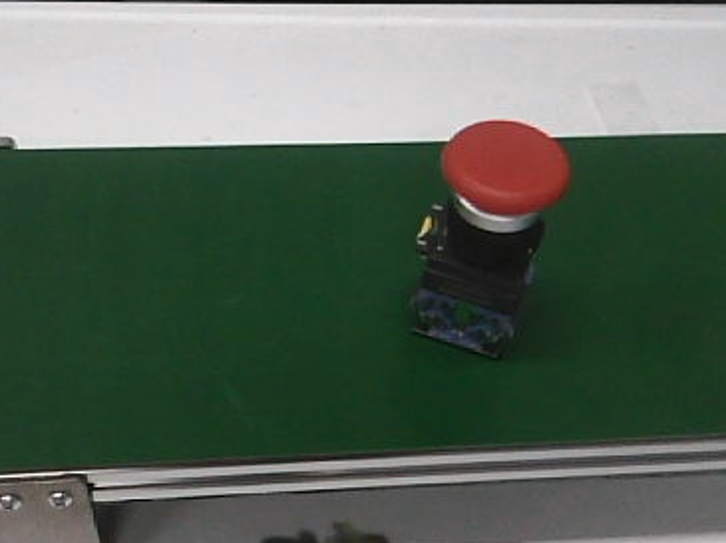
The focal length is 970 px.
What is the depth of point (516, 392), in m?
0.33
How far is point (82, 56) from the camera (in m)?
0.53
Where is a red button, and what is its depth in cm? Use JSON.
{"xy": [512, 172], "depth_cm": 29.5}
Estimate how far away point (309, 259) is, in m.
0.36
